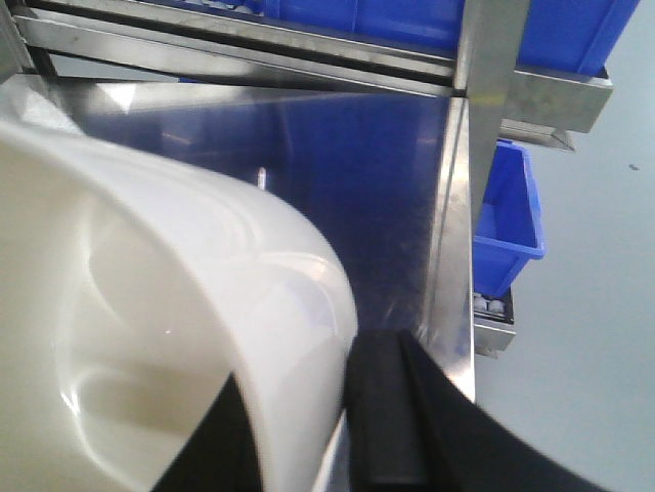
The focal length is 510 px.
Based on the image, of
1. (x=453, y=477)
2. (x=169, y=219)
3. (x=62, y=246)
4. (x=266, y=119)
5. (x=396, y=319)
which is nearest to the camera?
(x=453, y=477)

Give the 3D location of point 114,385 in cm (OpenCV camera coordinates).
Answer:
(-7.2, 5.2, 17.2)

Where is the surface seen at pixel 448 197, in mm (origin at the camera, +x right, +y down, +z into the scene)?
(108, -29, 455)

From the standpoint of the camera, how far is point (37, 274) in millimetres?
166

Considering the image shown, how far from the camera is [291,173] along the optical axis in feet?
1.621

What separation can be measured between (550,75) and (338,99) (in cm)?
24.5

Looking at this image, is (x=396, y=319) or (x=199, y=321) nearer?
(x=199, y=321)

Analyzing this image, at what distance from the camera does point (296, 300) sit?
101 mm

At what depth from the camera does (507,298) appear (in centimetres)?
106.6

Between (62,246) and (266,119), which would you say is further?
(266,119)

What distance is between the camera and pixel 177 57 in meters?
0.619

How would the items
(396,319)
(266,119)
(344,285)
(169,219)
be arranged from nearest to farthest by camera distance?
1. (169,219)
2. (344,285)
3. (396,319)
4. (266,119)

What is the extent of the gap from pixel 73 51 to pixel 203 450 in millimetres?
687

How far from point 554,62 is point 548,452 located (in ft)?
2.625

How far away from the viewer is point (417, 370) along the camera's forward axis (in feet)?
0.318

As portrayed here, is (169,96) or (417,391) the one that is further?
(169,96)

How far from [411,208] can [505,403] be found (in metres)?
0.789

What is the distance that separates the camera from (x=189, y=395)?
0.557 feet

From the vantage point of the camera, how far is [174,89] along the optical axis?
2.018 feet

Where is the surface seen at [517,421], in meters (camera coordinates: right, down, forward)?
(0.385, 0.390, 1.046)

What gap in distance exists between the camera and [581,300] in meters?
1.237

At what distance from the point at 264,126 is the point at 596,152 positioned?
1414 millimetres
